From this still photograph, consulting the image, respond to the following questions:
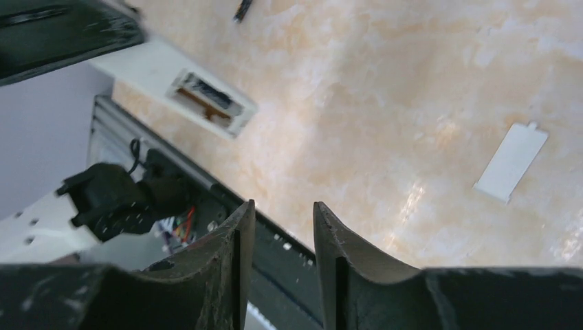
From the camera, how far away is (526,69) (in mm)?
222

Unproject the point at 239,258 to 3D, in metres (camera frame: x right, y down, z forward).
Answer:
(-0.018, 0.031, 0.102)

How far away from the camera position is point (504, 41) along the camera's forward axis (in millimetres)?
227

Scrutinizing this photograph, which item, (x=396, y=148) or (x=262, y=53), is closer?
(x=396, y=148)

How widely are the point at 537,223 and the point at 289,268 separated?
0.25m

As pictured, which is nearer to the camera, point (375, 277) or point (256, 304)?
point (375, 277)

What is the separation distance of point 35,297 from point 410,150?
0.923 feet

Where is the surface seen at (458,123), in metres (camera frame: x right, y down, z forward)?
(0.142, -0.037, 0.251)

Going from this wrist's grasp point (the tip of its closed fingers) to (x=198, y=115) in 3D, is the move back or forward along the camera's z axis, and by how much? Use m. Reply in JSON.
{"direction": "forward", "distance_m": 0.064}

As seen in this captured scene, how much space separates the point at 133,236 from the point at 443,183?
1.803 feet

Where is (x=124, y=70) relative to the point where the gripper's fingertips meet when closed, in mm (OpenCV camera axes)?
(-97, -78, 28)

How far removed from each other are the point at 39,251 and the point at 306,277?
290mm

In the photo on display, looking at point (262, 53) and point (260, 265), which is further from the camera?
point (260, 265)

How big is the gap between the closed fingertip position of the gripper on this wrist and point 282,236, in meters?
0.23

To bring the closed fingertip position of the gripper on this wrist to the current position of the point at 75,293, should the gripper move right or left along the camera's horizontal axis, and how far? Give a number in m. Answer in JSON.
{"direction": "left", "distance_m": 0.020}

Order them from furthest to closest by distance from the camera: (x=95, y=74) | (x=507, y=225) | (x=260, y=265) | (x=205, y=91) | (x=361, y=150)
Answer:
1. (x=95, y=74)
2. (x=260, y=265)
3. (x=361, y=150)
4. (x=507, y=225)
5. (x=205, y=91)

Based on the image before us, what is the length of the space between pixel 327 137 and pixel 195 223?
0.25m

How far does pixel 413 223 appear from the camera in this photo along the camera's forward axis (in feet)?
0.92

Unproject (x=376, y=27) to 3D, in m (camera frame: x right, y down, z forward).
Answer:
(0.080, -0.132, 0.280)

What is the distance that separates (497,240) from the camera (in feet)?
0.80

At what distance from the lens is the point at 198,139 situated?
17.22 inches

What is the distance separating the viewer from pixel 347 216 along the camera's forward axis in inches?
12.56

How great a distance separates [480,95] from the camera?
24.0cm

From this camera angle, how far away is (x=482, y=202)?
24.7 cm

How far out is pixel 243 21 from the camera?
0.37 metres

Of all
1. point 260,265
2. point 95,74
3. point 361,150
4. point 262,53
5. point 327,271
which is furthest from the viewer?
point 95,74

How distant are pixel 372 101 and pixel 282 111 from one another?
0.11 m
